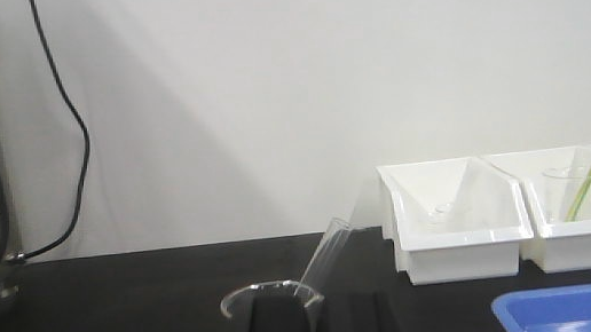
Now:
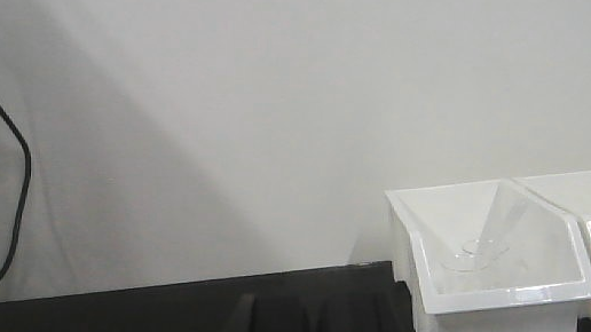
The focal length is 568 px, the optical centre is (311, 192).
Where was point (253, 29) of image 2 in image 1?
[270, 35]
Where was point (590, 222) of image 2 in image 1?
[530, 184]
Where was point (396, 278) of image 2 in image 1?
[385, 237]
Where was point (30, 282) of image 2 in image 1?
[86, 242]
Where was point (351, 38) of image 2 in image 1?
[349, 42]
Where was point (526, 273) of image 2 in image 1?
[484, 226]
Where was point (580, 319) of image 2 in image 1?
[522, 259]
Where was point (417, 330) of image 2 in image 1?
[398, 269]
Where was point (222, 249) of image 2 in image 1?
[244, 216]
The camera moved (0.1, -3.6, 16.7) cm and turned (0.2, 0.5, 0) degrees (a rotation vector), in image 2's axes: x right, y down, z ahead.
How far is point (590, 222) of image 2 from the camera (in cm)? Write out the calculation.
In image 1: (530, 184)
Lens distortion: small
Corrected for the turn = (530, 184) rotated by (-0.2, -0.5, 0) degrees = (524, 186)
Shift in x = 524 − 590 = -66 px
Pixels from centre = 524 − 311 = 213 px
Depth = (focal length × move right − pixels from centre × move ahead) ÷ shift = (568 × 0.1 − 213 × 16.7) ÷ (-66) = (56.8 − 3557.1) ÷ (-66) = -3500.3 ÷ (-66) = 53.0 cm
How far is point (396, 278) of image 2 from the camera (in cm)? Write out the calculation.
In image 1: (385, 237)
Lens distortion: small
Corrected for the turn = (385, 237) rotated by (-0.2, -0.5, 0) degrees = (380, 239)
Shift in y = 239 − 278 = -39 px
Pixels from centre = 239 − 192 = 47 px
Depth = (focal length × move down − pixels from centre × move ahead) ÷ shift = (568 × (-3.6) − 47 × 16.7) ÷ (-39) = (-2044.8 − 784.9) ÷ (-39) = -2829.7 ÷ (-39) = 72.6 cm
